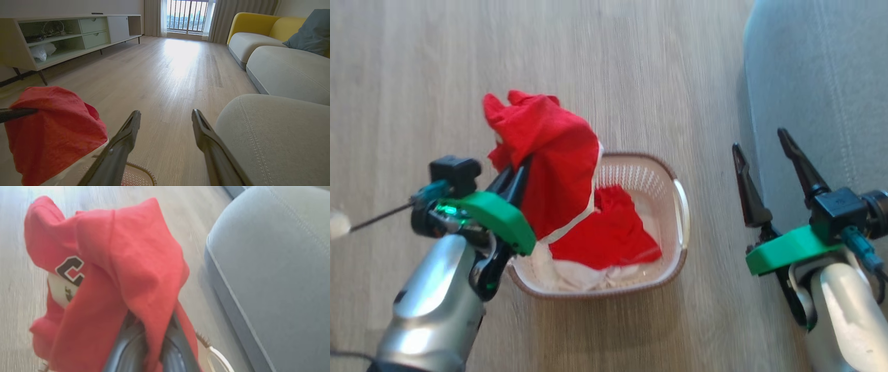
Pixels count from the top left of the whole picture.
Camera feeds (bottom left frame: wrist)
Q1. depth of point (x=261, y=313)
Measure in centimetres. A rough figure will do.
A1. about 48 centimetres

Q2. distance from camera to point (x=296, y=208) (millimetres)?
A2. about 443 millimetres

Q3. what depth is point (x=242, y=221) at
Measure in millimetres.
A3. about 519 millimetres

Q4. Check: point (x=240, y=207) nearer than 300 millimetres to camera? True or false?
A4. false

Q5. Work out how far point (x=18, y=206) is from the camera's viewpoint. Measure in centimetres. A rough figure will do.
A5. about 62 centimetres

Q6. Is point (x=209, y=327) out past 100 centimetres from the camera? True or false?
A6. false

